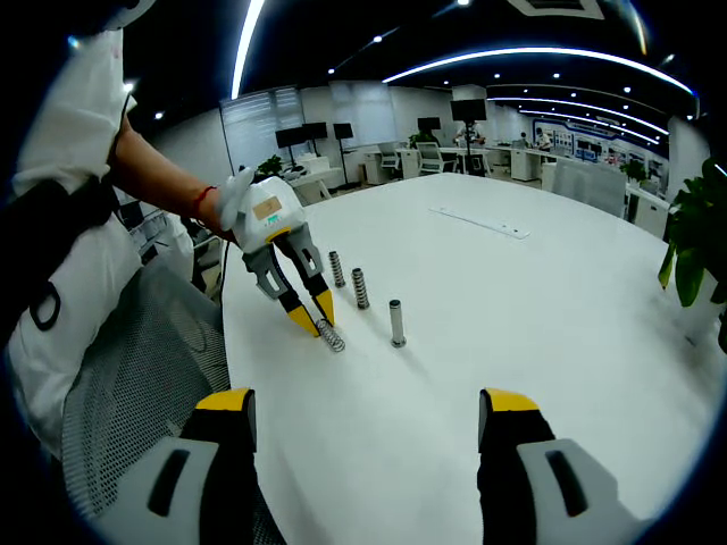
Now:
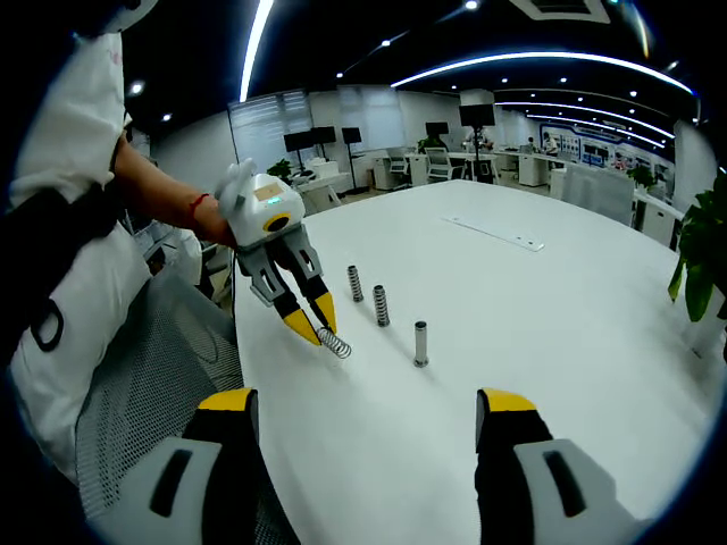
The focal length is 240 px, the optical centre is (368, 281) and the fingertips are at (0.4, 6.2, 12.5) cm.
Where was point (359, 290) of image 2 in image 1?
[340, 275]
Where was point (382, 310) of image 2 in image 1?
[361, 293]
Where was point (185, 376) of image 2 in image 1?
[175, 364]
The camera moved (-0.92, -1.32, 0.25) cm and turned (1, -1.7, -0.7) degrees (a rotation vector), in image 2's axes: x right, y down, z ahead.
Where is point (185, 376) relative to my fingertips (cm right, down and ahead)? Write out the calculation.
Match in image 1: (175, 364)
Lens distortion: too large to triangulate
Depth: about 22.3 cm
Right of the camera: about -23.4 cm
Down from the camera: about 12.2 cm
From the fingertips = (right, down, depth) - fingertips = (-23.4, 12.2, 22.3) - (0.4, 6.2, 12.5) = (-23.8, 6.0, 9.8) cm
Between the fingers? no
